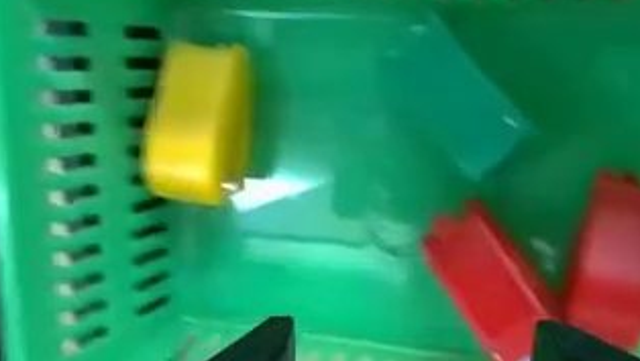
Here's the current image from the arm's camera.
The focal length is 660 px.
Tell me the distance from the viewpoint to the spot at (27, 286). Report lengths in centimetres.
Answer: 13.9 cm
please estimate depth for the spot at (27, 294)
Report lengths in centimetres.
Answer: 13.9 cm
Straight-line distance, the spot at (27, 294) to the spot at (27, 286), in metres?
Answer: 0.002 m
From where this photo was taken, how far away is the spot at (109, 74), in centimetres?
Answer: 15.5 cm
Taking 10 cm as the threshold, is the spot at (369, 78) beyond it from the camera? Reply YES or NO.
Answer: YES
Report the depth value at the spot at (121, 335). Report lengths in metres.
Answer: 0.165 m
